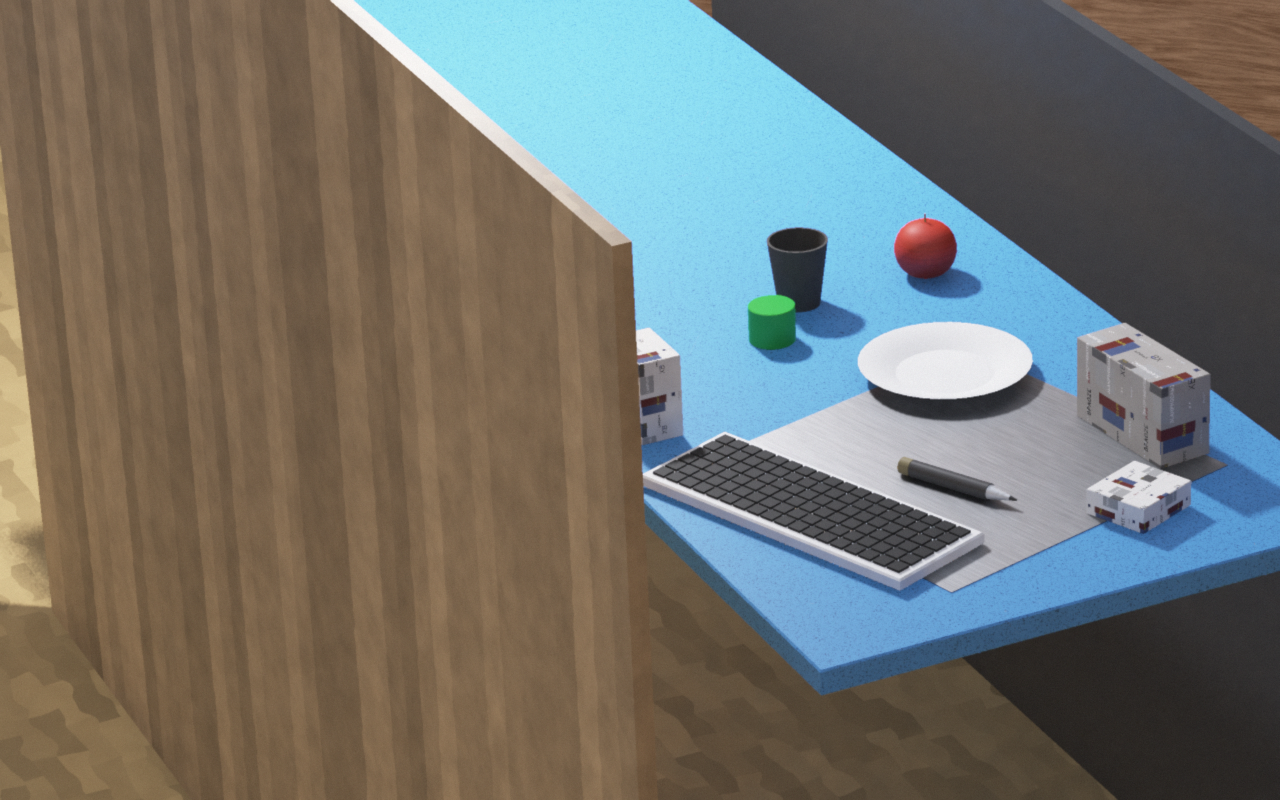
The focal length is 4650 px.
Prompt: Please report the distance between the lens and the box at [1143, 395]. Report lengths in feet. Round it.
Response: 16 feet

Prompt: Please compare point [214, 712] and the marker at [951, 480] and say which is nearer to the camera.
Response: The marker at [951, 480]

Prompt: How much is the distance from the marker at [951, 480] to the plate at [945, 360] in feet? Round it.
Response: 1 foot

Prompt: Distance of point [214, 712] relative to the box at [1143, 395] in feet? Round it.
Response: 5 feet

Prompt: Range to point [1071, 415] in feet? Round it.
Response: 16 feet

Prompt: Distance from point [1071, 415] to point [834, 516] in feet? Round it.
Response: 1 foot

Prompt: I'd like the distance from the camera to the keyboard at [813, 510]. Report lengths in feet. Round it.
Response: 16 feet

